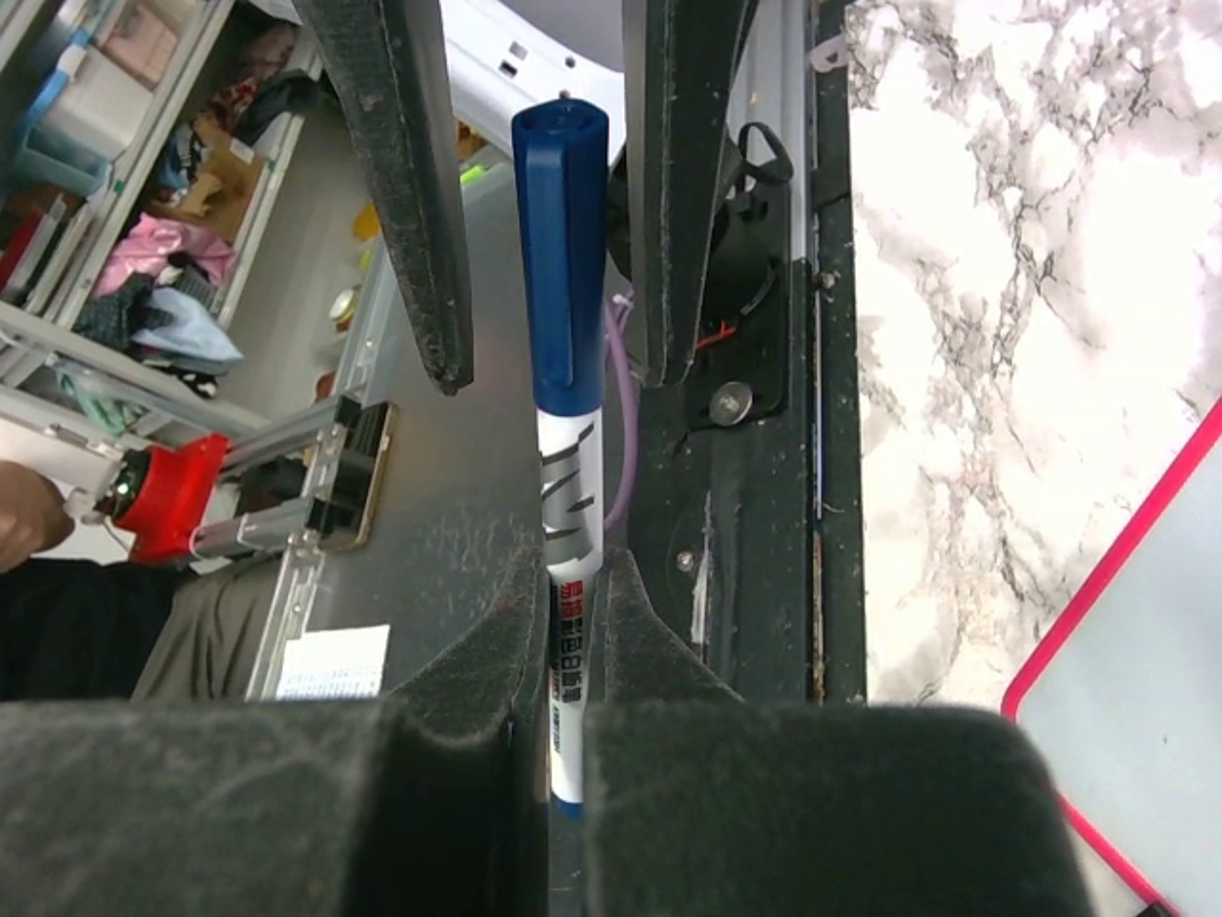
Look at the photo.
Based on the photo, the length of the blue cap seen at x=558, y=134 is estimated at 4 cm.
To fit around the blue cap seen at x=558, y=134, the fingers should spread 1 cm.
